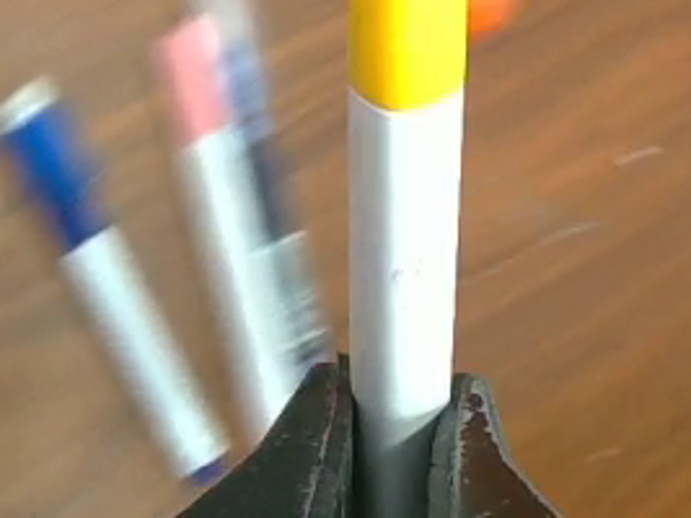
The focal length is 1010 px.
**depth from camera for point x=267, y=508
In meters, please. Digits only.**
0.094

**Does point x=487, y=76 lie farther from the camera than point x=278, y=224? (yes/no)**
yes

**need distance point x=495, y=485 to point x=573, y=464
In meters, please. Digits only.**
0.260

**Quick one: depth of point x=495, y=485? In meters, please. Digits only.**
0.098

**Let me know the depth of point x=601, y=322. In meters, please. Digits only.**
0.356

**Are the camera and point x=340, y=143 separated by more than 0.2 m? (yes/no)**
yes

